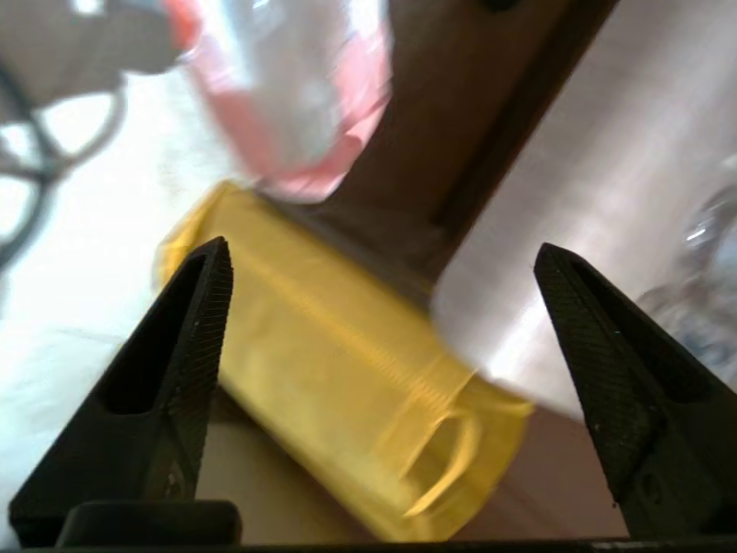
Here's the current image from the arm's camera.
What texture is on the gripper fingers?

Fine ridges

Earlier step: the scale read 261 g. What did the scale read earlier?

261 g

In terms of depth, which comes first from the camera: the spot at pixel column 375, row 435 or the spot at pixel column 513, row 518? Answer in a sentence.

The spot at pixel column 375, row 435 is nearer.

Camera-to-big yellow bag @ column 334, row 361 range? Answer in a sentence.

That's 370 mm.

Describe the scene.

A yellow bag with a loop handle lies between two black gripper fingers. A see-through item with a pinkish-red edge is above it, and a pale grey panel-like surface is to the right. A dark cable crosses a bright white area on the left, and the background is blurry.

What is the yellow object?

A bag with a loop handle

